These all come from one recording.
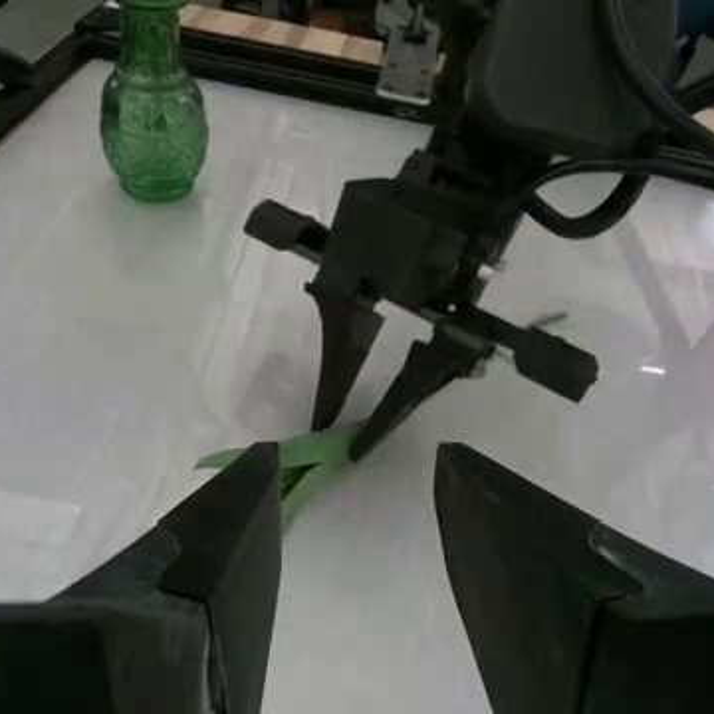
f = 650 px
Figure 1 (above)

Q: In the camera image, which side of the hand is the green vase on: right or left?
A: Left
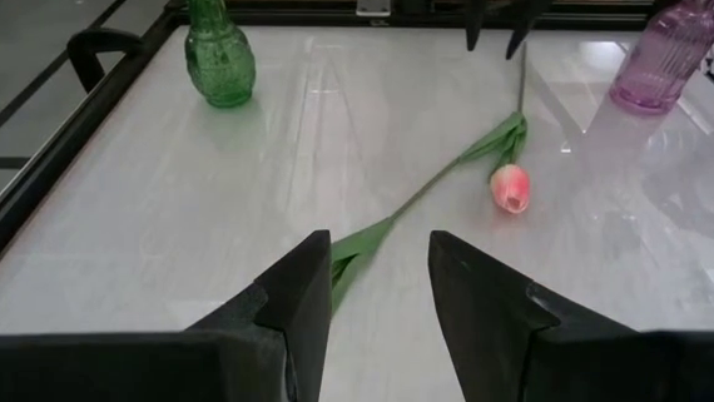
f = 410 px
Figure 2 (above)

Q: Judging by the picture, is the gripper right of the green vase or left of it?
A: Right
